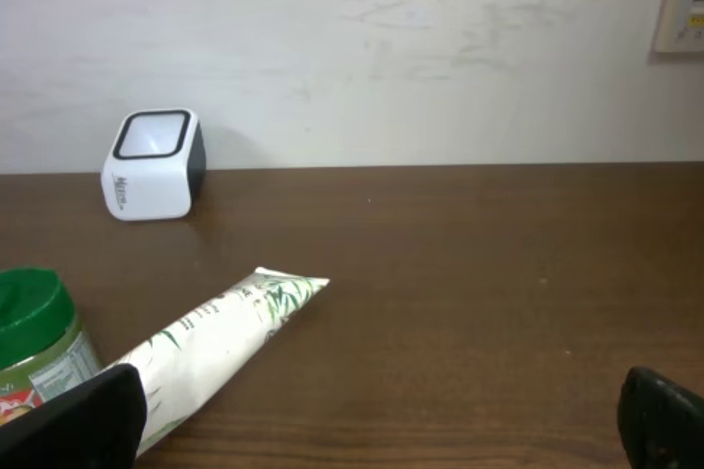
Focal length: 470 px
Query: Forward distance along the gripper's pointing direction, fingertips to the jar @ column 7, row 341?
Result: Around 121 mm forward.
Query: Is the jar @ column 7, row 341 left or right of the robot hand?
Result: left
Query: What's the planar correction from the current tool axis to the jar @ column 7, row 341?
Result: It's 193 mm left and 88 mm down.
